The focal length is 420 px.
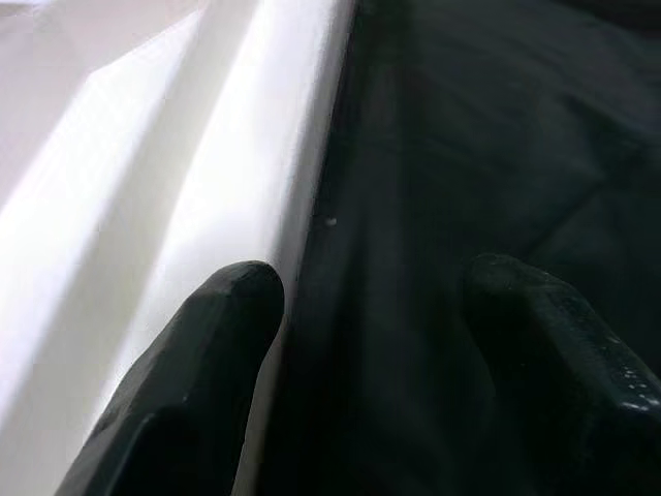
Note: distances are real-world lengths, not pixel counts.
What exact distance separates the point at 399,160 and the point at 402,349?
82 mm

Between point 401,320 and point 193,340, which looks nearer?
point 193,340

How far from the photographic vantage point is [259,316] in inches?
3.29

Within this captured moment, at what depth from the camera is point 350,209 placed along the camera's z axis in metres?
0.161

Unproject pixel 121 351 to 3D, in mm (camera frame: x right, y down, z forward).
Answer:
(-52, 26, 102)

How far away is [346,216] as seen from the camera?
0.520 ft

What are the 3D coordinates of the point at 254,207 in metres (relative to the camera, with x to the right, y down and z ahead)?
(-0.025, -0.012, 0.130)

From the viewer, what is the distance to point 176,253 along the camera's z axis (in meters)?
0.127

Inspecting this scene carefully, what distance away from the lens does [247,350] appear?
0.074 meters

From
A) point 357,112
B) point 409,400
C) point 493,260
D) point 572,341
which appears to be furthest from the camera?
point 357,112

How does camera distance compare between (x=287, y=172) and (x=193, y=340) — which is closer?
(x=193, y=340)

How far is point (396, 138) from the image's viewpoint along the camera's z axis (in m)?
0.183

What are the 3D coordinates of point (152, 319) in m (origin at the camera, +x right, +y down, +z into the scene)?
(-0.048, 0.019, 0.110)

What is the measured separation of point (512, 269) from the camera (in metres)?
0.083

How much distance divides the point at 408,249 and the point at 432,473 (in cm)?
7.5

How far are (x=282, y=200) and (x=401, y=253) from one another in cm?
5.2

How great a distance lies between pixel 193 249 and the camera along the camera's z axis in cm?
12.7

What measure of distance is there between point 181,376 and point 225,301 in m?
0.018

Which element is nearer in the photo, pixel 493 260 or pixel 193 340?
pixel 193 340

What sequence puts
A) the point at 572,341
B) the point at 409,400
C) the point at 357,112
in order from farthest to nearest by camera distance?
1. the point at 357,112
2. the point at 409,400
3. the point at 572,341

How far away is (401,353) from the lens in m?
0.136

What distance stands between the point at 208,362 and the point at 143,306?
0.062 m
